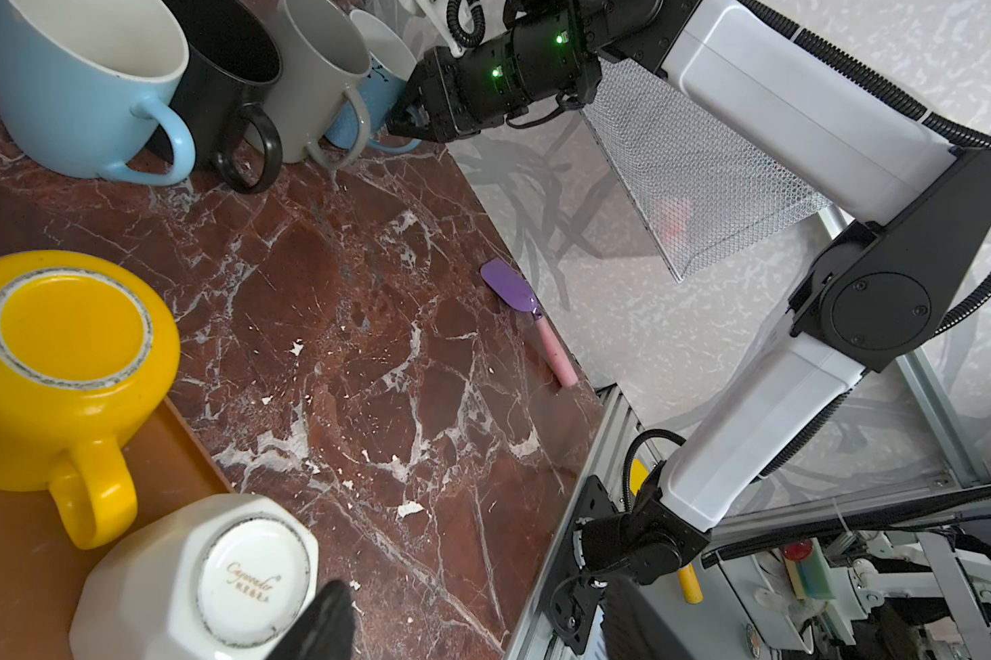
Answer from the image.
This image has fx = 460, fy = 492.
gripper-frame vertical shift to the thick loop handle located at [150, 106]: up: 84 mm
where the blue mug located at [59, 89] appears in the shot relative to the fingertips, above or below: above
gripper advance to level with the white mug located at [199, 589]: 55 mm
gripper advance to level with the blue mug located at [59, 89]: 214 mm
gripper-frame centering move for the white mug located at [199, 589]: left: 104 mm / down: 67 mm
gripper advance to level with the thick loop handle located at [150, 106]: 230 mm
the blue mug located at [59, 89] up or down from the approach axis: up
